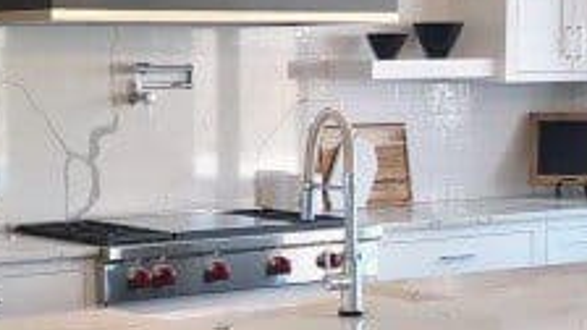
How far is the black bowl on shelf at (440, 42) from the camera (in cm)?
708.2
